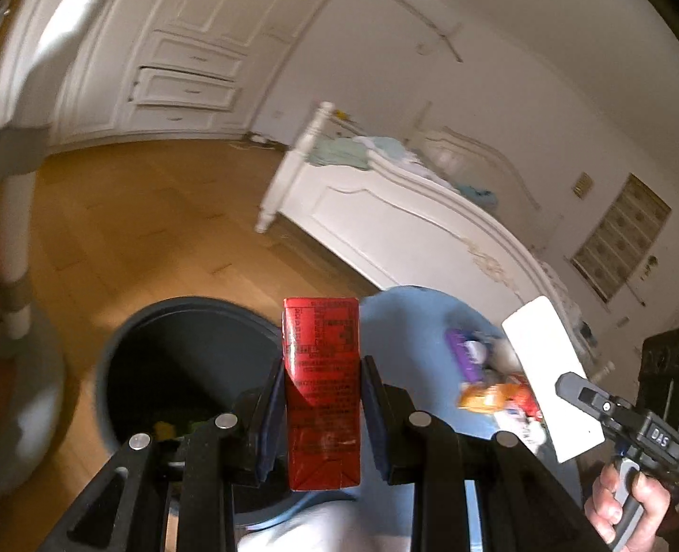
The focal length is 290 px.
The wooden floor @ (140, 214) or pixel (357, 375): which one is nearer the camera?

Pixel (357, 375) is closest.

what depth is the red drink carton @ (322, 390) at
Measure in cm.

The depth is 10 centimetres.

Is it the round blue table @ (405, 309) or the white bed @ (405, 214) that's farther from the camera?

It would be the white bed.

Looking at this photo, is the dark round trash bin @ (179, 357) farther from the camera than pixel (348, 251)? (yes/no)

No

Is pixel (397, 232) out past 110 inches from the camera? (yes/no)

No

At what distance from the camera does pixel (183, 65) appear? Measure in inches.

Roughly 51 inches from the viewpoint.

